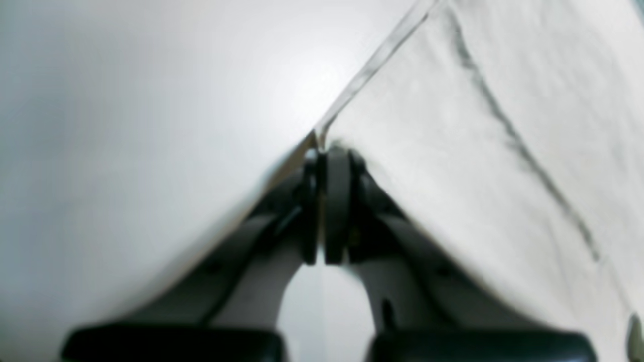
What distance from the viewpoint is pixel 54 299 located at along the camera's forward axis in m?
0.11

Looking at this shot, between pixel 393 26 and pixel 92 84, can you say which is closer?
pixel 92 84

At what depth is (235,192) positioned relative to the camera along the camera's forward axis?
0.466 ft

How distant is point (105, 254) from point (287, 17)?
0.16 m

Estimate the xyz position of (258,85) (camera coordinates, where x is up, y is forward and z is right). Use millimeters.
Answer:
(55, 153, -38)

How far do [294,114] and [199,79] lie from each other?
0.05 m

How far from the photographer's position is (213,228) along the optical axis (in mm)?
136

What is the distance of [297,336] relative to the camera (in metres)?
0.14

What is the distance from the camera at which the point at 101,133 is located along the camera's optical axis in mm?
125

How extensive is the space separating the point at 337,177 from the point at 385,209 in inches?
0.95

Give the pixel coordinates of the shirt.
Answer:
(452, 151)

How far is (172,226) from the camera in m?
0.13

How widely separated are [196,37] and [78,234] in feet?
0.36

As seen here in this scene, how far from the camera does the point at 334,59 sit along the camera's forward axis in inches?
6.71

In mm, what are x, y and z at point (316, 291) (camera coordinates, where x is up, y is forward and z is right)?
(-59, 151, -6)

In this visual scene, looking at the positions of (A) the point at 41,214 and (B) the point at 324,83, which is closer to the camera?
(A) the point at 41,214

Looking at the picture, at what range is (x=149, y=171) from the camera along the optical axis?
0.13 m
